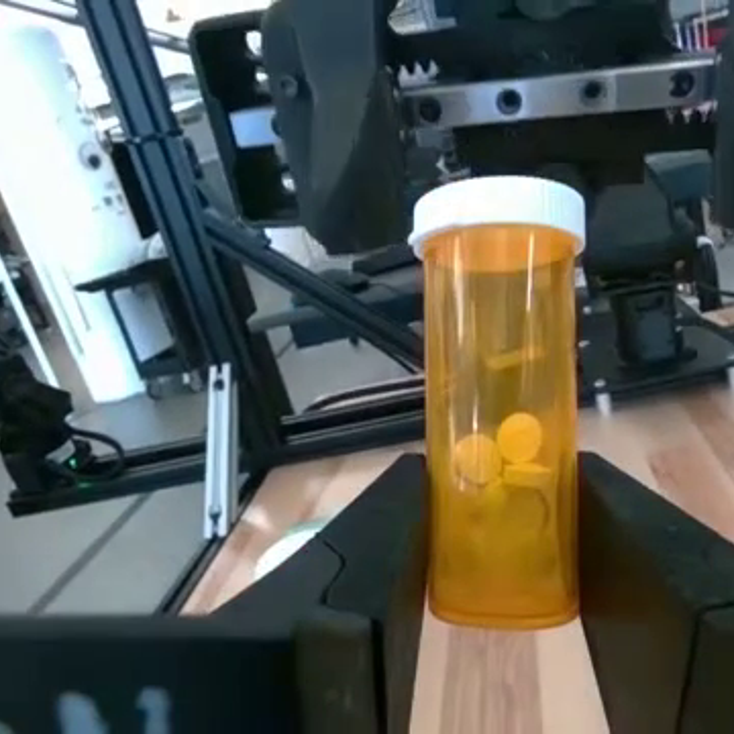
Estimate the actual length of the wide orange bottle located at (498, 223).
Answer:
6.4 cm.
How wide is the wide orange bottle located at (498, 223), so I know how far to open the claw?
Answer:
2.2 cm.
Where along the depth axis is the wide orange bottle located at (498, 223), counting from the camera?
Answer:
9.6 cm.
